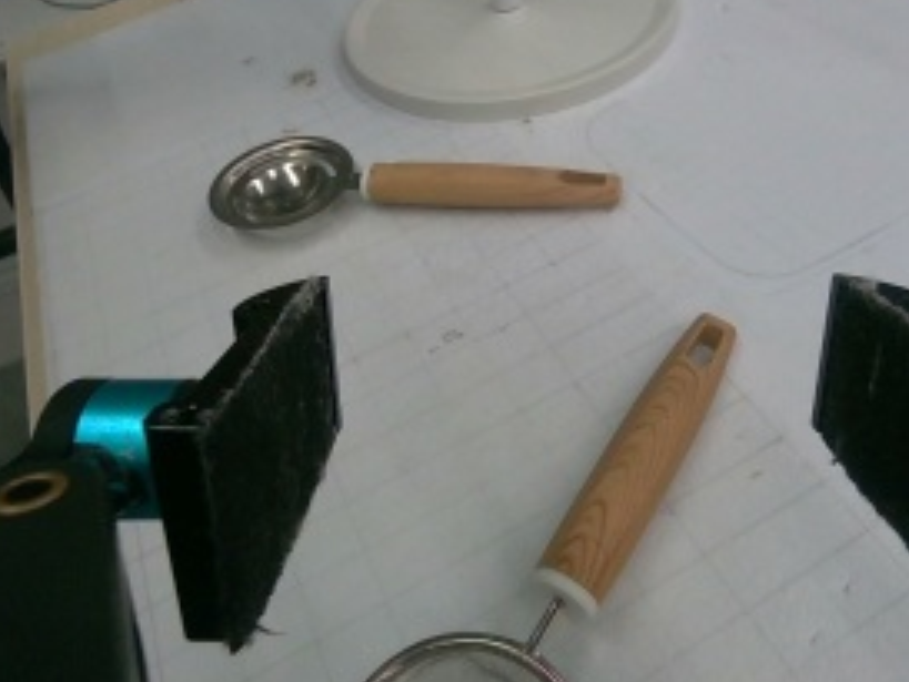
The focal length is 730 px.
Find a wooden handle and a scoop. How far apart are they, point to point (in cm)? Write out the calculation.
Wooden handle: at (401, 184), depth: about 34.2 cm
Scoop: at (281, 184), depth: about 37.0 cm
Difference in the image plane: about 6.6 cm
Depth difference = 37.0 - 34.2 = 2.8 cm
Distance = sqrt(difference in the image plane^2 + depth difference^2) = sqrt(6.6^2 + 2.8^2) = 7.2 cm
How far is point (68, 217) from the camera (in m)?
0.393
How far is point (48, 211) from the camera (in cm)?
40.1
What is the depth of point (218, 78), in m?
0.469
